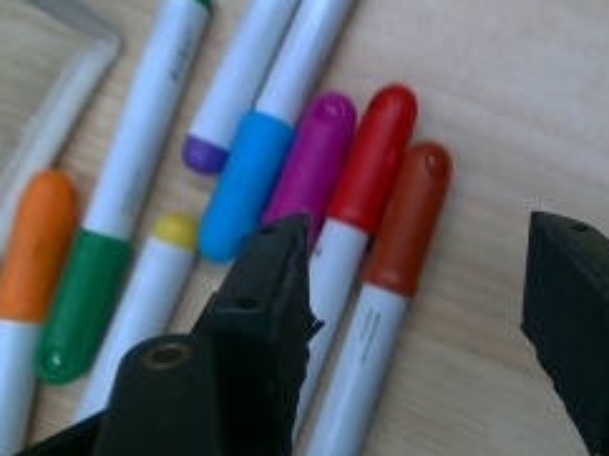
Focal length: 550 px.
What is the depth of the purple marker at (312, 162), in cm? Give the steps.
Real size ≈ 1.6 cm
Opposite edges: (289, 153), (338, 174)
Apparent size = √((338 - 289)² + (174 - 153)²) = 53 px
Depth = focal length × real size / apparent size = 550 × 1.6 / 53 = 16.6 cm
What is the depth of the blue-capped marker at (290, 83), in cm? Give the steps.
Real size ≈ 1.5 cm
Opposite edges: (267, 73), (311, 93)
Apparent size = √((311 - 267)² + (93 - 73)²) = 48 px
Depth = focal length × real size / apparent size = 550 × 1.5 / 48 = 17.2 cm
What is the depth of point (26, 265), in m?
0.166
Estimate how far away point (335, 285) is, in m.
0.164
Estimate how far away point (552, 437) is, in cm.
16.8
